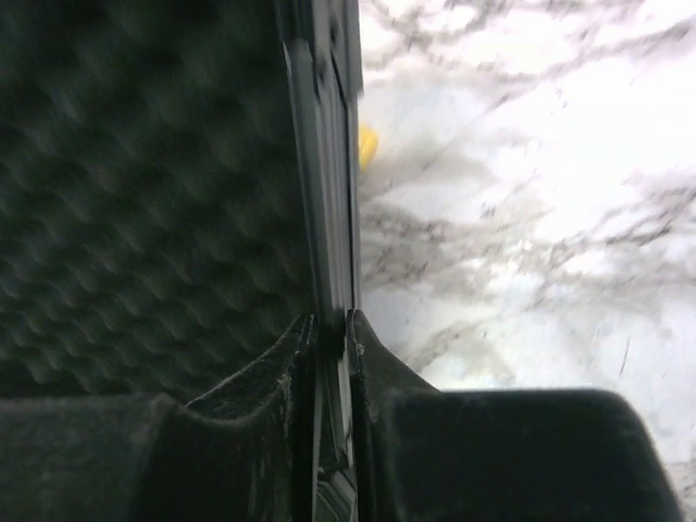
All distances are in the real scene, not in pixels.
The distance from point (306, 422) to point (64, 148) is 120mm.
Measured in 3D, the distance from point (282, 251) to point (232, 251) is 20mm.
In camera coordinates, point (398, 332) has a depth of 242mm.
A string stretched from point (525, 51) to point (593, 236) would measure 105mm.
